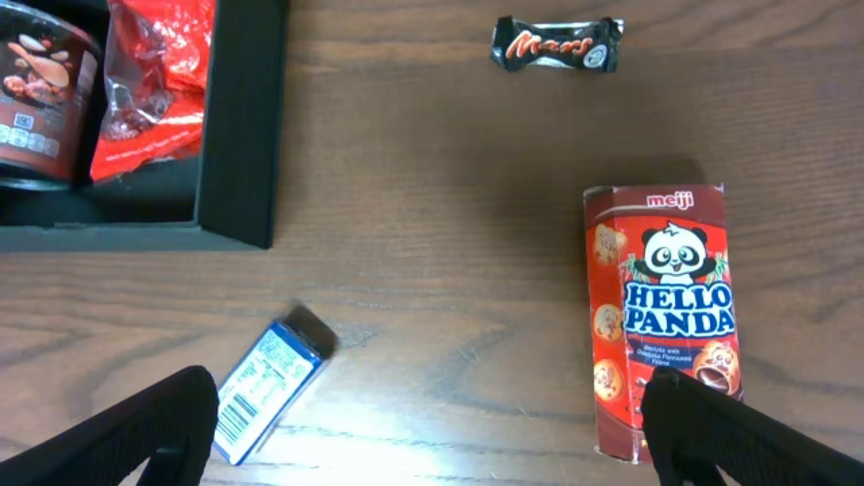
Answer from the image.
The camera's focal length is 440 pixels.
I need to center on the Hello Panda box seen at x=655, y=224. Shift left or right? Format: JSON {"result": "right"}
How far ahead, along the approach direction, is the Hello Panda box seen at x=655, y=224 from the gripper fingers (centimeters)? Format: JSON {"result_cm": 14.1}
